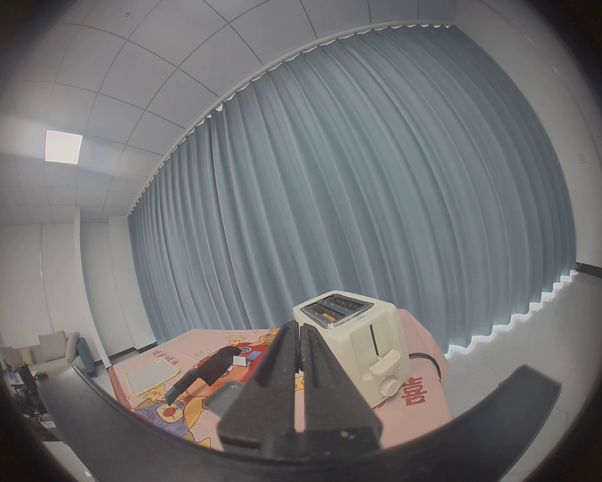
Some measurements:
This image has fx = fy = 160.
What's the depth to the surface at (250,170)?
That's 48.3 in.
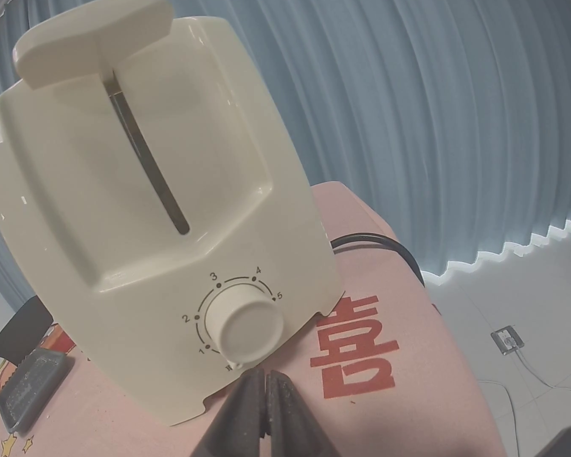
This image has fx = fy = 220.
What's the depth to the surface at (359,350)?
That's 3.7 in.
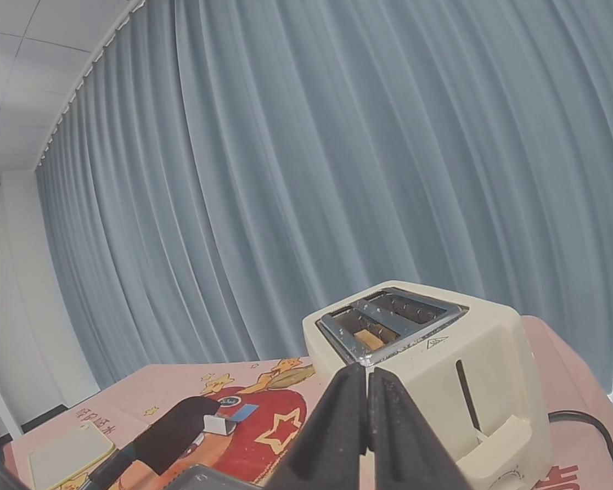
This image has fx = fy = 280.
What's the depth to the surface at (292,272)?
That's 48.2 in.
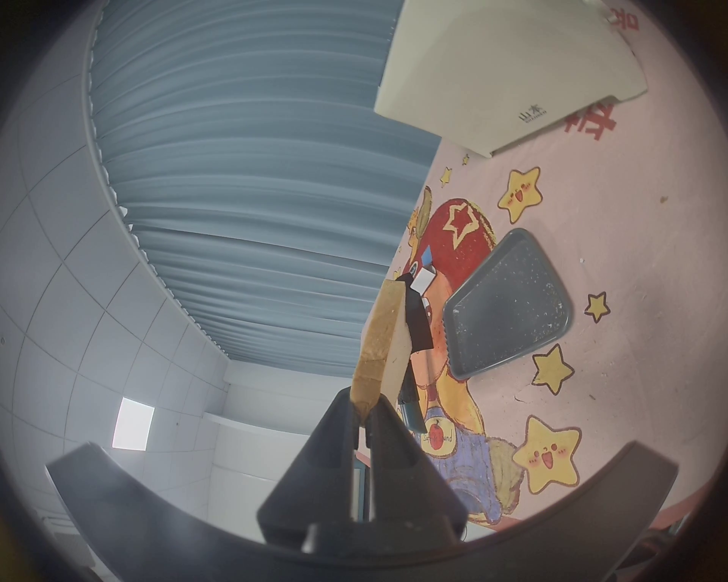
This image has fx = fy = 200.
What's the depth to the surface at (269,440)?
That's 112.3 in.
